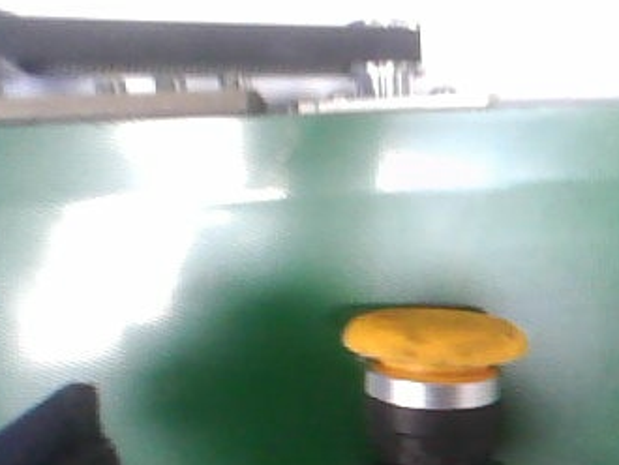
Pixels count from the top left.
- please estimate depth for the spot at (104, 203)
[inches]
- The spot at (104, 203) lies at roughly 8.4 inches from the camera.
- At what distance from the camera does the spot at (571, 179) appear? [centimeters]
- The spot at (571, 179) appears at a camera distance of 21.0 centimeters.
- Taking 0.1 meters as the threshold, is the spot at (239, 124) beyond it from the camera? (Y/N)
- Y.
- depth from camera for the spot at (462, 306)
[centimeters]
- The spot at (462, 306) has a depth from the camera of 21.2 centimeters.
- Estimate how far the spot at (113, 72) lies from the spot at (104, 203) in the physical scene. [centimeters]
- Going straight from the spot at (104, 203) to the spot at (113, 72) covers 3.1 centimeters.
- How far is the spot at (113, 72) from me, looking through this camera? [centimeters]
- The spot at (113, 72) is at a depth of 21.9 centimeters.
